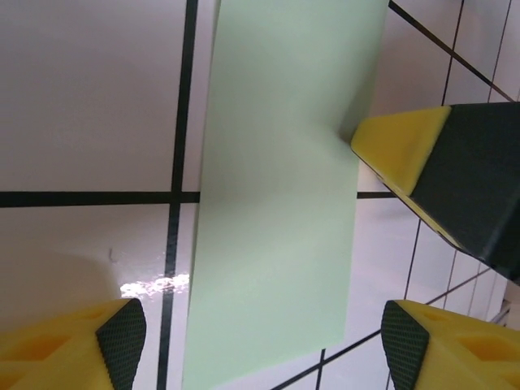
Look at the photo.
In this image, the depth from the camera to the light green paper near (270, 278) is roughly 14.4 centimetres.
